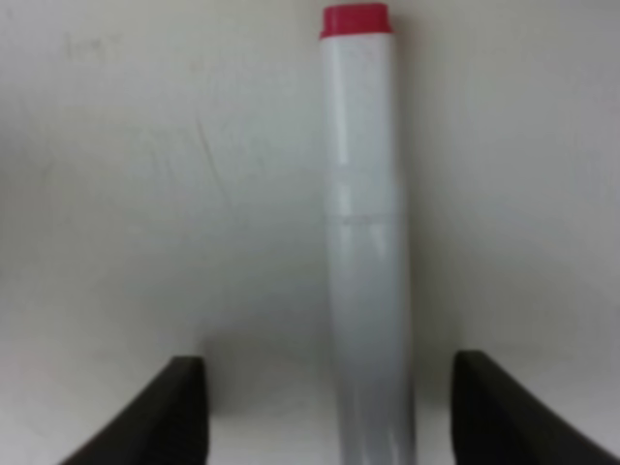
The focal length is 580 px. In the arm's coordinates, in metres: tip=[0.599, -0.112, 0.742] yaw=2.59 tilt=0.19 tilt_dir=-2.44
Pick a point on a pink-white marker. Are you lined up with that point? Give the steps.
Pink-white marker: at (366, 233)
Where the gripper would land: (330, 378)
Gap right in the image ≈ 0.007 m
Gap up in the image ≈ 0.031 m
Image right, in the arm's axes = (cos(yaw), sin(yaw)) = (cos(2.59), sin(2.59)) = (-0.852, 0.524)
Image up, in the arm's axes = (-sin(yaw), cos(yaw)) = (-0.524, -0.852)
Move = gap right * image right + gap up * image up = 0.007 * (-0.852, 0.524) + 0.031 * (-0.524, -0.852) = (-0.022, -0.023) m
Target = tip + move = (0.599, -0.112) + (-0.022, -0.023) = (0.577, -0.135) m
Length of the move = sqrt((-0.022)^2 + (-0.023)^2) = 0.032 m
Lined up (within 0.02 m)? 0.032 >= 0.02, so no
